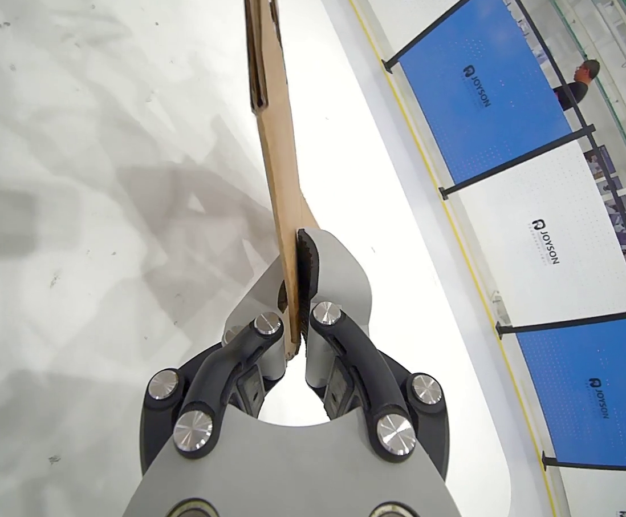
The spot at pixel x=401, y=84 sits 2.49 m from the camera.
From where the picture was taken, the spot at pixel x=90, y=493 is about 0.12 m away.
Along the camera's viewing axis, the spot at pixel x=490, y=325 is 2.33 m out.
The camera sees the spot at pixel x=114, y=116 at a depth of 0.17 m.
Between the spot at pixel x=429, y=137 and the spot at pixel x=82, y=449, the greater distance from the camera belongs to the spot at pixel x=429, y=137.
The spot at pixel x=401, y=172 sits 1.96 m from the camera.
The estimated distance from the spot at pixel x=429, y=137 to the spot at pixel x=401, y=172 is 0.82 m.
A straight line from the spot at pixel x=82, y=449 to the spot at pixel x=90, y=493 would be 0.02 m long.
